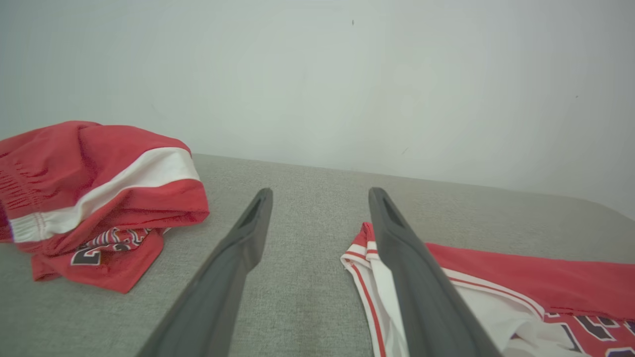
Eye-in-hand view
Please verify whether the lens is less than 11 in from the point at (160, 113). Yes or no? no
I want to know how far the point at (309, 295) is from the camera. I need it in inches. I'd estimate 7.8 in.
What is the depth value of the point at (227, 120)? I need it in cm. The depth is 54.3 cm.
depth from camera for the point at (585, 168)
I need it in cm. The camera is 63.3 cm from the point at (585, 168).
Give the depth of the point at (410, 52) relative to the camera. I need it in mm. 490 mm.
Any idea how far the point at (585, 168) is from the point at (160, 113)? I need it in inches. Just about 43.9 in.
